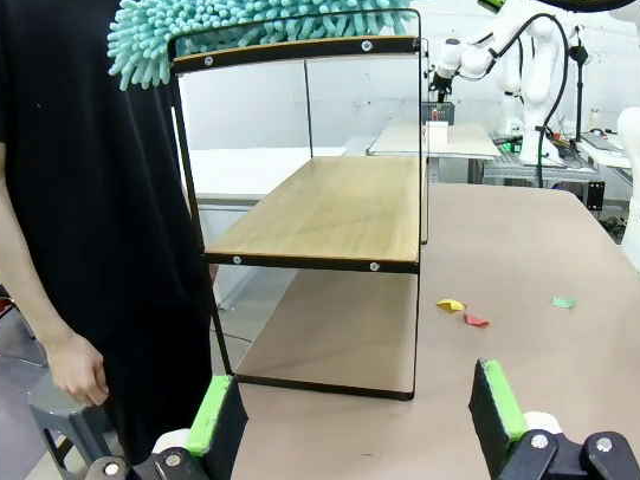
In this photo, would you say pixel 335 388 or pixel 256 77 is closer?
pixel 335 388

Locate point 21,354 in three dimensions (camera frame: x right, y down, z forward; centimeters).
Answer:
(-161.5, 58.8, 185.0)

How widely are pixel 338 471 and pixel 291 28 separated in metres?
0.366

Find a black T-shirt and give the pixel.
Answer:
(62, 138)

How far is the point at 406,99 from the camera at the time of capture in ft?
10.989

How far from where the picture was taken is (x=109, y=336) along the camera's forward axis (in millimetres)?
590

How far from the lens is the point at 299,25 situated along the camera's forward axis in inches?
11.74

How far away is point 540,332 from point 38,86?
0.724 meters

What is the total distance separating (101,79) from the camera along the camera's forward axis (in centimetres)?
51.9

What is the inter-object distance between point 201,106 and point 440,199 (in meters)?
1.514

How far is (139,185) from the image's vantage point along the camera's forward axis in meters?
0.584

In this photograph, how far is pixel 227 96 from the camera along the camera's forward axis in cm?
230.9

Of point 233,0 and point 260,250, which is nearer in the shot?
point 233,0

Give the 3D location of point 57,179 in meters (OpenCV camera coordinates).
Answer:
(-0.351, -0.085, 0.493)

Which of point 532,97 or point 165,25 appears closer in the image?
point 165,25

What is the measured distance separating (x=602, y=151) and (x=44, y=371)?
3.212m

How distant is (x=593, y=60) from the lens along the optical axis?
110.79 inches

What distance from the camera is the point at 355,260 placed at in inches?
14.13
